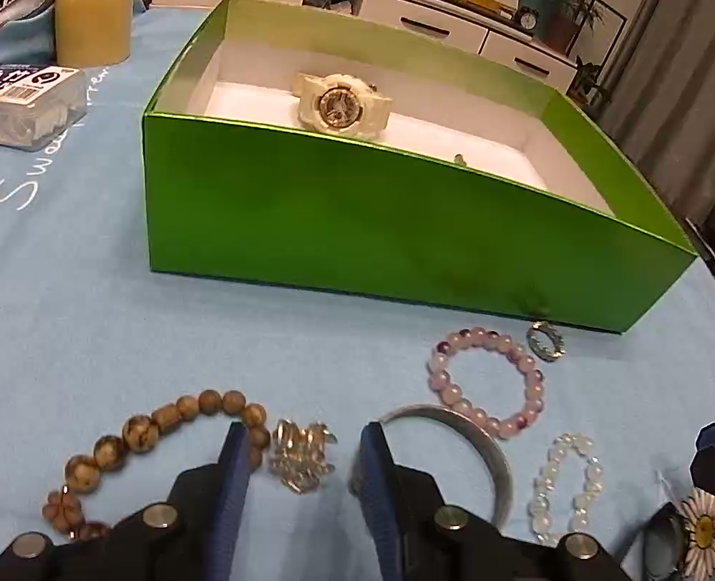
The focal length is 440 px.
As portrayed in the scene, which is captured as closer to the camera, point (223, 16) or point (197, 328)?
point (197, 328)

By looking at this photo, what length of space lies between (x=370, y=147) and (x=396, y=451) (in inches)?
4.17

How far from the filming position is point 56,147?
0.677 feet

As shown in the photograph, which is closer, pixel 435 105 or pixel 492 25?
pixel 435 105

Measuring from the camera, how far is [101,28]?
26.7 cm

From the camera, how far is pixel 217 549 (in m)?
0.067

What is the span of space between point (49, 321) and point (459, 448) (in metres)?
0.168

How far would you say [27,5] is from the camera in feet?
0.690

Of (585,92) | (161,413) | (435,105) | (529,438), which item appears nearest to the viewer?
(161,413)

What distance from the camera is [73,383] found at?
12.8cm

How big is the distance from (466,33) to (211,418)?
6.825 ft

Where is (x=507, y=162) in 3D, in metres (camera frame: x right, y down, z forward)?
(0.130, -0.110, 0.350)

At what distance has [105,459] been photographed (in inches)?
4.36

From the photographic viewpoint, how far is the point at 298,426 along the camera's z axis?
147 mm

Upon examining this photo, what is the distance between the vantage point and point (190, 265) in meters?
0.170

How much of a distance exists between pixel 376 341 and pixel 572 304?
114 mm

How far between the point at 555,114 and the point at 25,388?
401mm

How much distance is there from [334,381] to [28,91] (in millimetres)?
240

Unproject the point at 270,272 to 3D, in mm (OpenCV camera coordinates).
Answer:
(-35, -7, 178)

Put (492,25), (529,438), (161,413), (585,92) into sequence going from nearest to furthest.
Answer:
1. (161,413)
2. (529,438)
3. (492,25)
4. (585,92)

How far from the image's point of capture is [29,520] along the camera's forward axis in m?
0.093

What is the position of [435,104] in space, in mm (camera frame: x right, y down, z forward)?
(67, -153, 335)

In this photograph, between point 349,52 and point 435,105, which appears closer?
point 349,52
